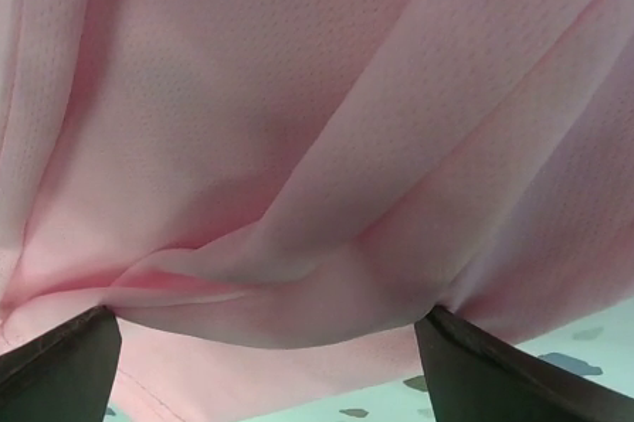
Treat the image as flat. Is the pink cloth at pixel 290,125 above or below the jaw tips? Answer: Above
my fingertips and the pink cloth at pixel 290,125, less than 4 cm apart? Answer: No
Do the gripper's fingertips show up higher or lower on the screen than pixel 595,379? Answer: Higher
